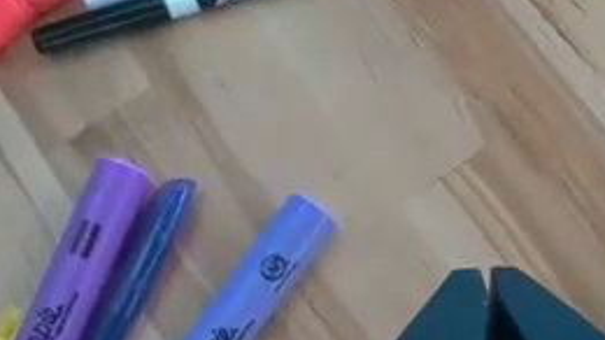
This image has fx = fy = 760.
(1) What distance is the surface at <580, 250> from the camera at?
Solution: 0.246 m
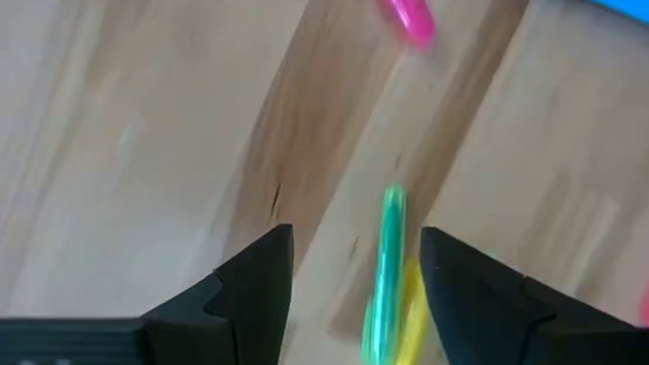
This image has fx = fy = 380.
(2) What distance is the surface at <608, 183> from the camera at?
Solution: 0.179 m
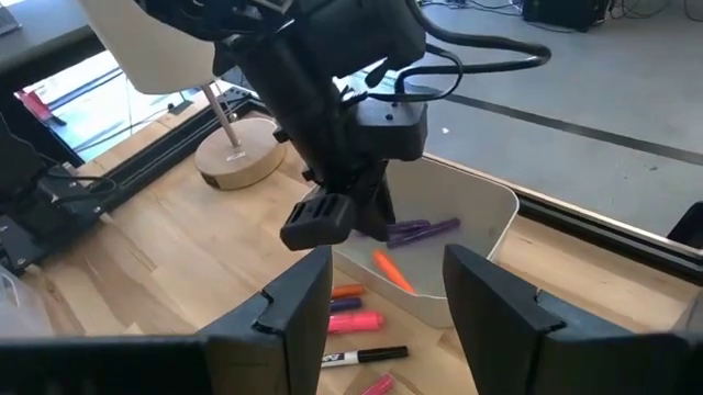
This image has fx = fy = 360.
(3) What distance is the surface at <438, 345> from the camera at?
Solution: 0.334 m
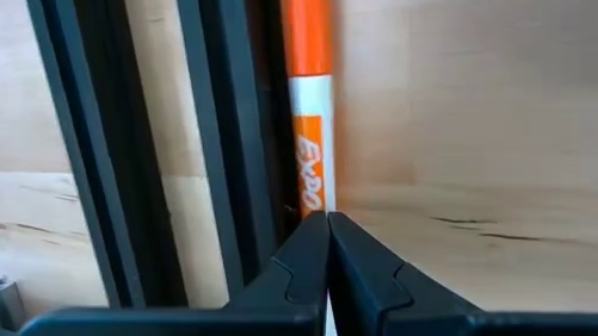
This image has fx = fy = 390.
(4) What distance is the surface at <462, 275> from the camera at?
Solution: 0.108 m
